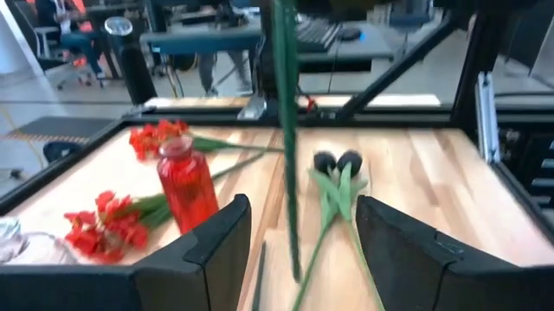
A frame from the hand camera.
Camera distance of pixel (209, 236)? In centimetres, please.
7.2 cm

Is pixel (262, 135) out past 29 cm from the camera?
yes

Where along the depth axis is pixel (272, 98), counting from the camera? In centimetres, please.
59.8 cm

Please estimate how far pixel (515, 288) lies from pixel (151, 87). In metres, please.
1.637 m

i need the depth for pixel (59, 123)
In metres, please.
2.947 m

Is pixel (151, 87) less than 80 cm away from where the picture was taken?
no

